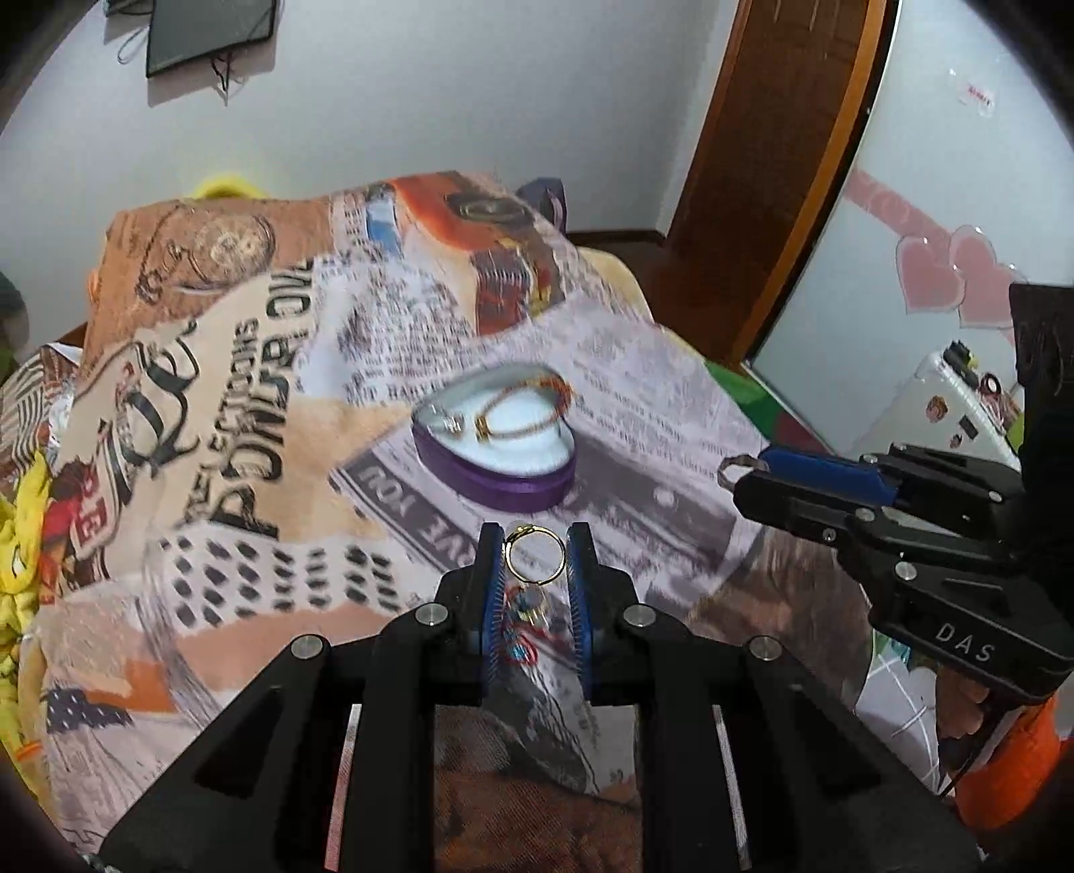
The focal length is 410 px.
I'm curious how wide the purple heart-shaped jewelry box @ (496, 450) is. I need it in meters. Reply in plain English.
The real-world width of the purple heart-shaped jewelry box @ (496, 450) is close to 0.093 meters.
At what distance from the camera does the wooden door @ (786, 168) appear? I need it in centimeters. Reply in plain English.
Relative to the camera, the wooden door @ (786, 168) sits at a depth of 128.0 centimeters.
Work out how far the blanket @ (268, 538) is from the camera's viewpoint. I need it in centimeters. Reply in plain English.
The estimated depth of the blanket @ (268, 538) from the camera is 17.1 centimeters.
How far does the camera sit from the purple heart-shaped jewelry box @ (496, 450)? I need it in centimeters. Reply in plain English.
From the lens, the purple heart-shaped jewelry box @ (496, 450) is about 22.7 centimeters away.
